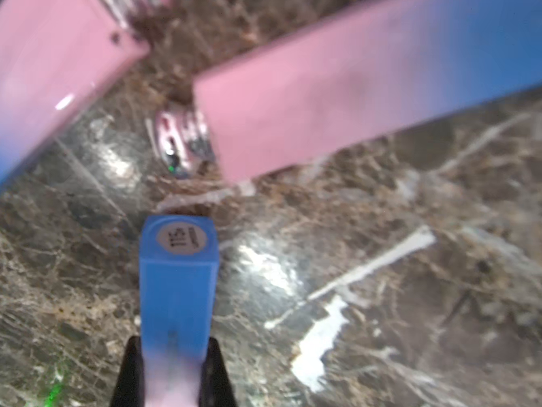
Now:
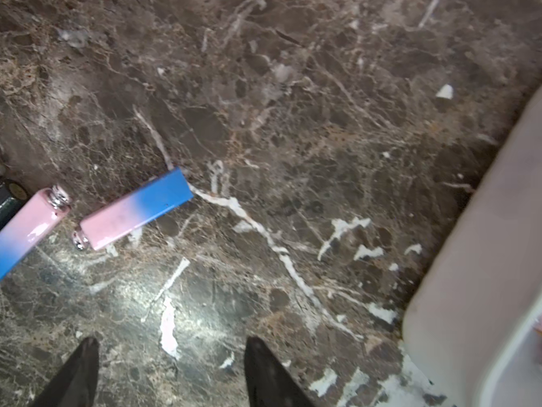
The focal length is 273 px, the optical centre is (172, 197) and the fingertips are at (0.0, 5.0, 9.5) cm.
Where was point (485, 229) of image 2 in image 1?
out of view
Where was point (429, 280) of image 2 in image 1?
out of view
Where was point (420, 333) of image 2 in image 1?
out of view
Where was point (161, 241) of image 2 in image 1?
[383, 178]
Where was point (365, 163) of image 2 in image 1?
out of view
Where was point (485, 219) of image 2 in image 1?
out of view
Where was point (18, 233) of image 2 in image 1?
out of view
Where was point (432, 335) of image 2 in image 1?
out of view
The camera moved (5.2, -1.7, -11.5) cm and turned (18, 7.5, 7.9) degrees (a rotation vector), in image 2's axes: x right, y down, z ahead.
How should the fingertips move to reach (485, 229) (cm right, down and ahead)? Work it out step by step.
Match in image 1: out of view, so can't triangulate
Depth by eye: about 16.8 cm
Right of the camera: about 19.4 cm
Down from the camera: about 1.9 cm
Offset = (right, down, depth) - fingertips = (19.4, 1.9, 16.8) - (0.0, 5.0, 9.5) = (19.4, -3.1, 7.3) cm
If I closed now, would that point be between the fingertips? no
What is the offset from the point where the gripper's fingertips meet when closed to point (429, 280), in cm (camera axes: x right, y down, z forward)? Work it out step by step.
Match in image 1: out of view, so can't triangulate
Depth by eye: about 19.0 cm
Right of the camera: about 18.0 cm
Down from the camera: about 5.5 cm
Offset = (right, down, depth) - fingertips = (18.0, 5.5, 19.0) - (0.0, 5.0, 9.5) = (18.0, 0.5, 9.5) cm
If I closed now, would that point be between the fingertips? no
